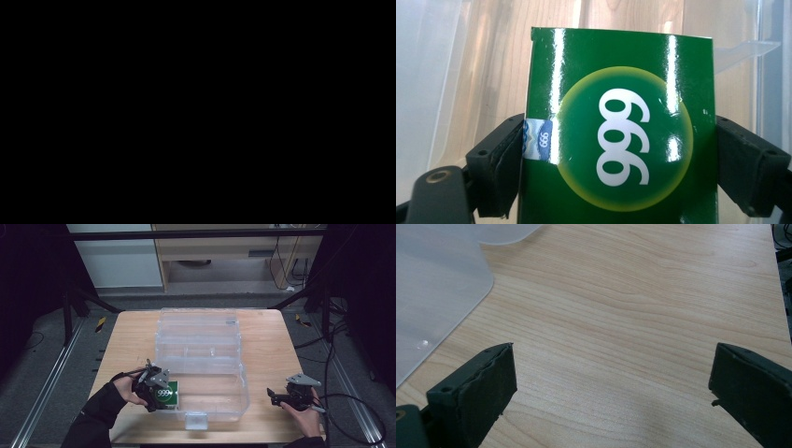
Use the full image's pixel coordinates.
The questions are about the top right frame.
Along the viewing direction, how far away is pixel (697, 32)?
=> Close to 7.3 inches.
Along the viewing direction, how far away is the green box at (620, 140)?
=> Close to 3.0 inches.
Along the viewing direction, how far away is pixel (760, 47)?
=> Close to 7.1 inches.
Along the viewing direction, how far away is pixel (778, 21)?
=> Close to 7.2 inches.
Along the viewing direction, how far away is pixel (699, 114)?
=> Close to 3.1 inches.
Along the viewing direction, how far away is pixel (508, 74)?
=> Close to 7.5 inches.
